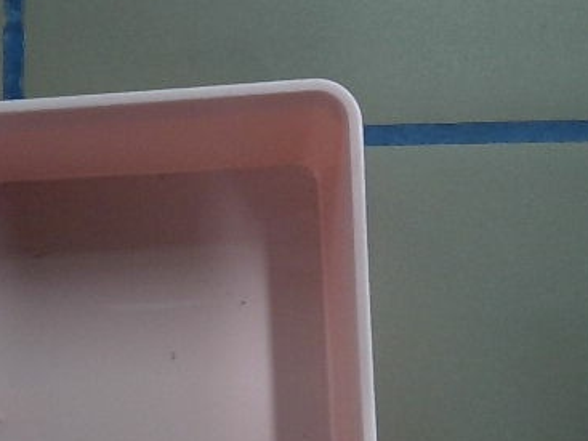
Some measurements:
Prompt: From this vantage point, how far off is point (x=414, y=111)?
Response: It's roughly 351 mm from the lens.

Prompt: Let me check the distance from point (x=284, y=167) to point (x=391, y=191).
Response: Best guess: 51 mm.

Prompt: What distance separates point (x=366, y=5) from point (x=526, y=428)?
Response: Approximately 209 mm.

